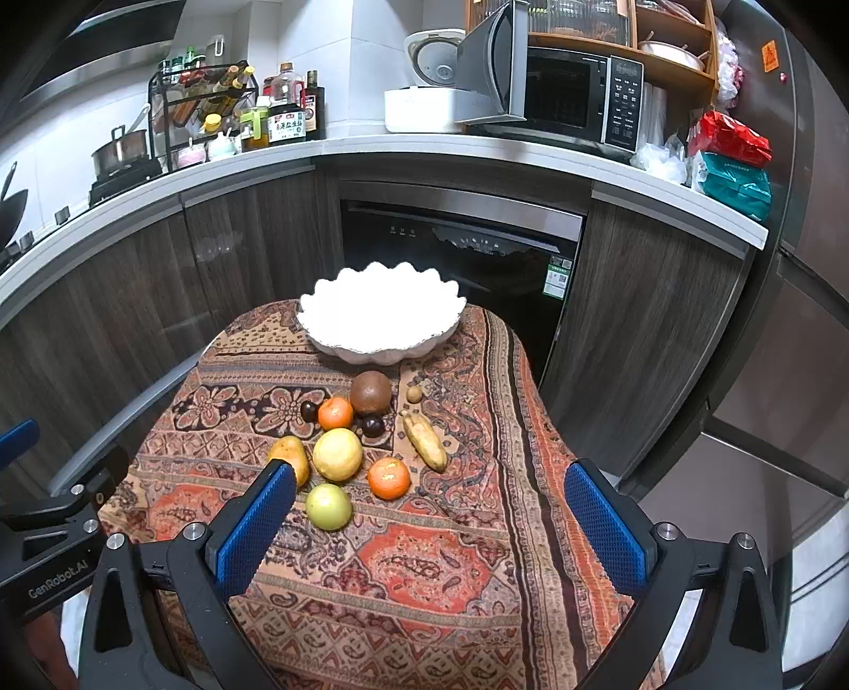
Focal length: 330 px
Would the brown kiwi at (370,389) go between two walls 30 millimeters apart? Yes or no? No.
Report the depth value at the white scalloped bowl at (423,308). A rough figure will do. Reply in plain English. 614 millimeters, roughly.
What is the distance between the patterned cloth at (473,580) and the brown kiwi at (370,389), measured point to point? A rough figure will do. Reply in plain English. Just about 261 millimeters.
